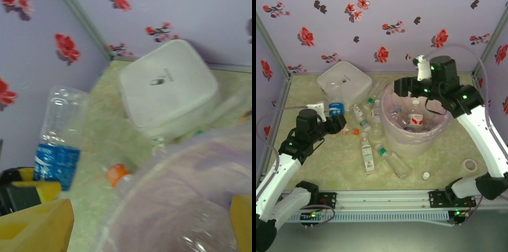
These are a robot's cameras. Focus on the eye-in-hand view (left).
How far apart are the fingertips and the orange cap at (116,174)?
42.6 cm
